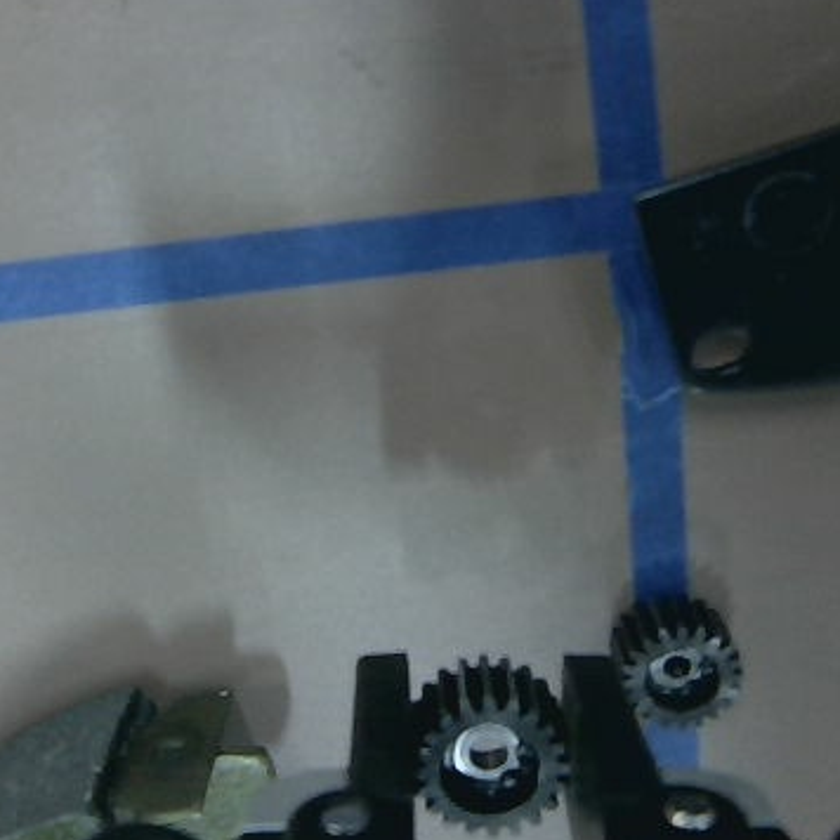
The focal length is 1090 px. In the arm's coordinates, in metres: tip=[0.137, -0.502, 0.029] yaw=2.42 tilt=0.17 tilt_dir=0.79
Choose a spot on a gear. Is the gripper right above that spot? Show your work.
Gear: pixel (491, 749)
Going straight down, the gripper lands at: (472, 587)
Gap right in the picture ≈ 0.000 m
Gap up in the picture ≈ 0.009 m (measured parallel to the ground, though from here the point appears below the landing spot)
Picture right, in the arm's axes = (cos(yaw), sin(yaw)) = (cos(2.42), sin(2.42)) = (-0.751, 0.661)
Picture up, in the arm's axes = (-sin(yaw), cos(yaw)) = (-0.661, -0.751)
Move = gap right × picture right + gap up × picture up = 0.000 × (-0.751, 0.661) + 0.009 × (-0.661, -0.751) = (-0.006, -0.007) m
Target = tip + move = (0.137, -0.502) + (-0.006, -0.007) = (0.131, -0.509) m
Distance to move = √((-0.006)² + (-0.007)²) = 0.009 m
Lined up (within 0.02 m)? 0.009 < 0.02, so yes
